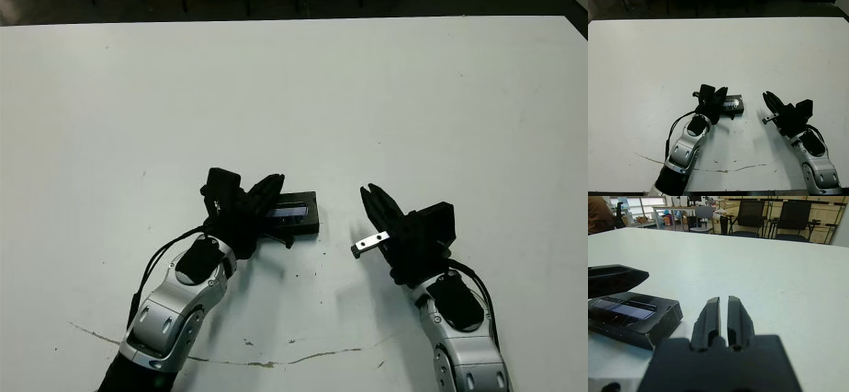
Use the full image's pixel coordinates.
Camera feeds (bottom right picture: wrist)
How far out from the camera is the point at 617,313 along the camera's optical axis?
5.95 inches

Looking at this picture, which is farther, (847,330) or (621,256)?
(621,256)

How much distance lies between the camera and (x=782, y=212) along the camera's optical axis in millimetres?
2166

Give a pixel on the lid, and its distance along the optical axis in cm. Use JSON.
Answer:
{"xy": [631, 307], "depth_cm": 15.8}

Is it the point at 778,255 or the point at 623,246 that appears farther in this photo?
the point at 623,246

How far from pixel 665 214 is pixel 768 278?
5.08 m

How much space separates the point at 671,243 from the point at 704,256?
7.73 inches

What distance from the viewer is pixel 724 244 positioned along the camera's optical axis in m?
0.53

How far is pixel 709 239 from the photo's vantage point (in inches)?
23.14

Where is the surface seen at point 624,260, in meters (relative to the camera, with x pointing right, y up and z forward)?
(-0.244, 0.085, 0.372)

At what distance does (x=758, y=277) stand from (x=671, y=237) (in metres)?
0.46

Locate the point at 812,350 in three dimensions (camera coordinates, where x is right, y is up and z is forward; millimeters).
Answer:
(98, -58, 134)

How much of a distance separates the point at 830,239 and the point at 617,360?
3.00 meters

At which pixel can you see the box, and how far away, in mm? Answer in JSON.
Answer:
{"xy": [640, 330], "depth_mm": 130}

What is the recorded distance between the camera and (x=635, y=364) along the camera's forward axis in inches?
4.89

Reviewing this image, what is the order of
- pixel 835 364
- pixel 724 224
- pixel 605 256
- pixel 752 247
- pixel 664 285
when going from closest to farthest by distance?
pixel 835 364 → pixel 664 285 → pixel 605 256 → pixel 752 247 → pixel 724 224

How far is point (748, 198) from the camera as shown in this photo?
8.419 ft

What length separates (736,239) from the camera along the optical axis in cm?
58.0

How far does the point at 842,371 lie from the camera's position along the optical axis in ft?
0.38
